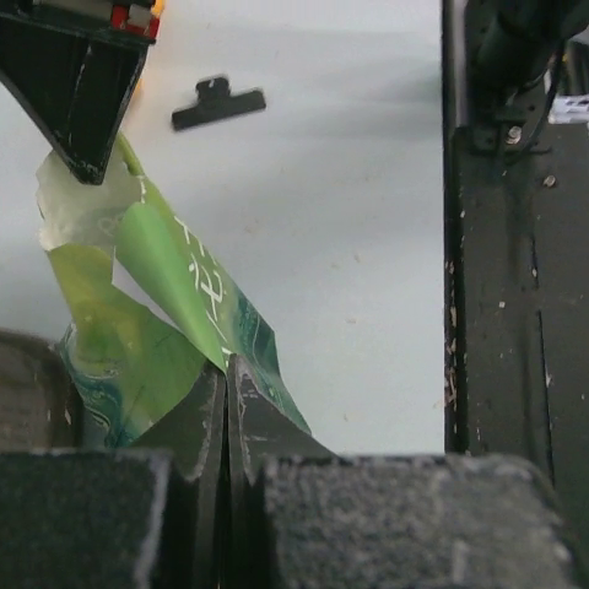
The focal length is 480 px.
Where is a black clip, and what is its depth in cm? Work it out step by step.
Pixel: (216, 104)
Endpoints: (210, 78), (220, 120)
Apparent size = √((220 - 210)² + (120 - 78)²) = 43 px
Physical size ≈ 4.7 cm
Depth = focal length · physical size / apparent size = 480 · 4.7 / 43 = 52.5 cm
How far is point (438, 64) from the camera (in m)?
0.502
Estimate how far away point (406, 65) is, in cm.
50.7
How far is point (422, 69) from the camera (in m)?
0.502
